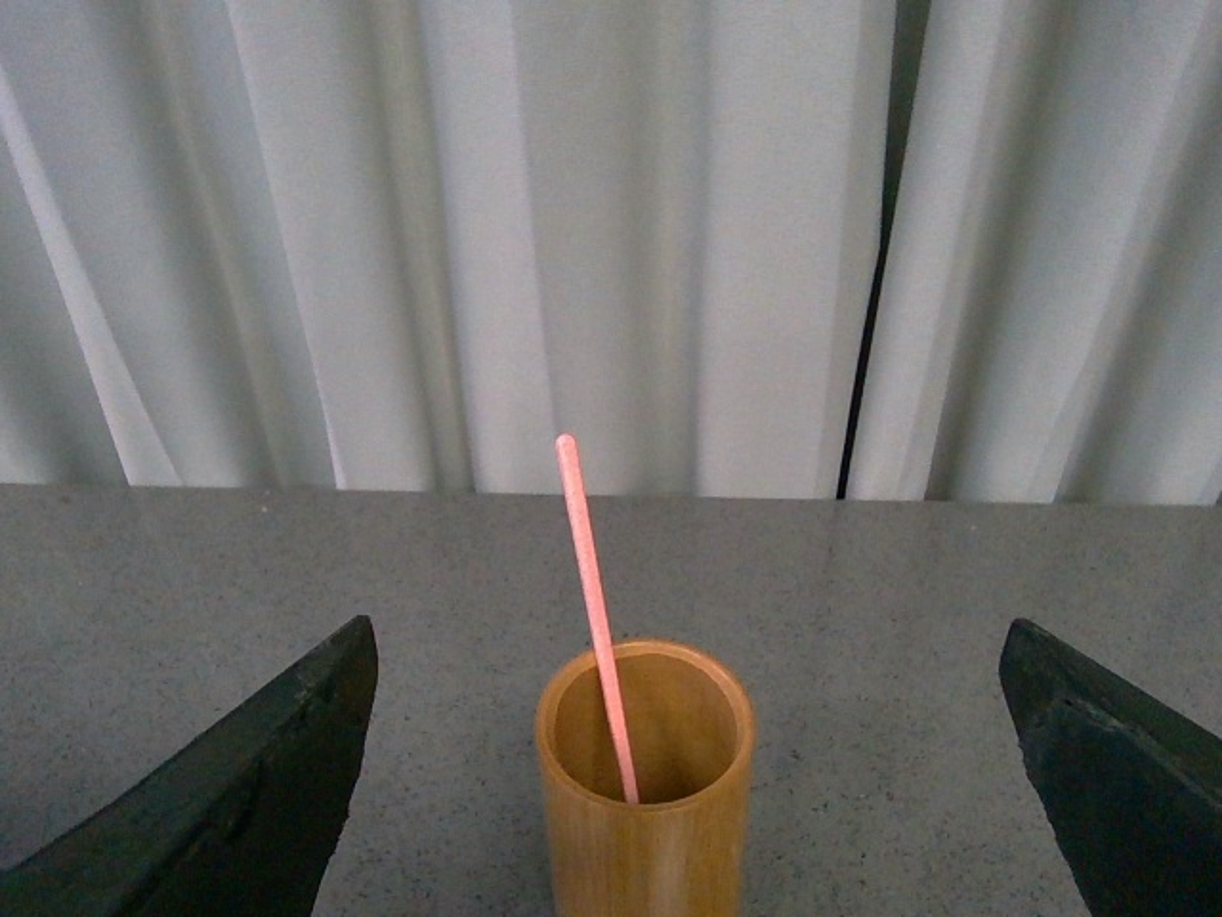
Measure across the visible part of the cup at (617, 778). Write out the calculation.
Actual size ≈ 7.2 cm
Edge pixels: (543, 778), (749, 778)
Apparent size = 749 - 543 = 206 px
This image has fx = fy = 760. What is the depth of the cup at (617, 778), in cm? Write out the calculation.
Depth = focal length * actual size / apparent size = 760 * 7.2 / 206 = 26.6 cm
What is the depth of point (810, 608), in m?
0.532
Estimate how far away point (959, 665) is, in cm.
48.1
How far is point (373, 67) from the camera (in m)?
0.508
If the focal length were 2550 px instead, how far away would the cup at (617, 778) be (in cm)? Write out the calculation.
Depth = focal length * actual size / apparent size = 2550 * 7.2 / 206 = 89.1 cm
